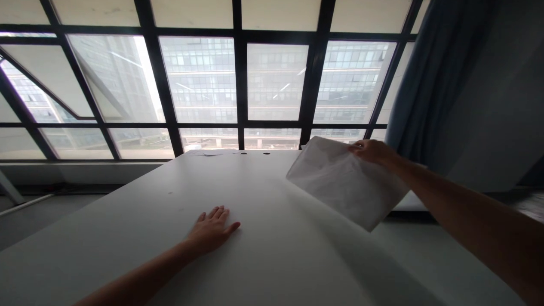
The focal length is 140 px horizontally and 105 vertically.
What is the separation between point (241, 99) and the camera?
1503 millimetres

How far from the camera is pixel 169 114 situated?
4.878 feet

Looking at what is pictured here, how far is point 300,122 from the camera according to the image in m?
1.761

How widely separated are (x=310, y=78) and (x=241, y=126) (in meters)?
1.032

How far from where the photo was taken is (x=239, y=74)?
1.393 m

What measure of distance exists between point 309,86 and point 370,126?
3.845 ft

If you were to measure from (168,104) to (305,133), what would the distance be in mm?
1699

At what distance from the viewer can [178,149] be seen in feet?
5.755

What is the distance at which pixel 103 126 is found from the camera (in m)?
1.480

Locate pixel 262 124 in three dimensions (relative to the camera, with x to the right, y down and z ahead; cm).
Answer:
(-12.7, -46.0, 168.2)

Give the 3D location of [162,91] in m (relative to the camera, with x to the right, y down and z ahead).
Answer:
(-1.223, -0.921, 1.399)

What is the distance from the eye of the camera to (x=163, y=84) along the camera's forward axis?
1.376 metres

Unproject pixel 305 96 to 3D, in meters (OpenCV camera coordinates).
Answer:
(0.377, -0.867, 1.655)

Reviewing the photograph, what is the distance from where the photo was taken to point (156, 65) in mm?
1281

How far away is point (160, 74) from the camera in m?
1.340
